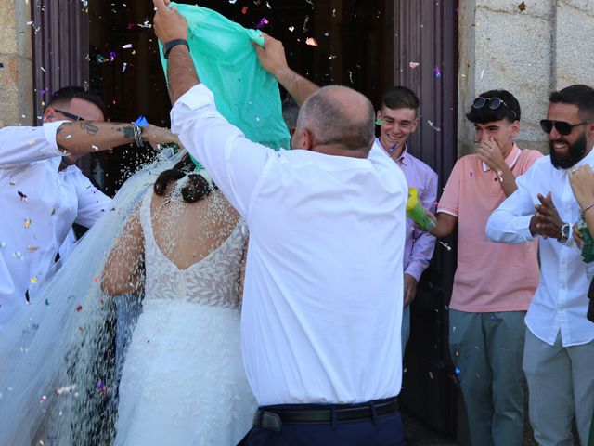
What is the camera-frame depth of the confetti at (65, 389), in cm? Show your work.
Edge pixels: (56, 393), (76, 385)
True span across the view ≈ 9.1 cm
Span in pixels = √((76 - 56)² + (393 - 385)²) = 22 px
Focal length ≈ 810 px
Depth = focal length · true span / span in pixels = 810 · 9.1 / 22 = 335.0 cm
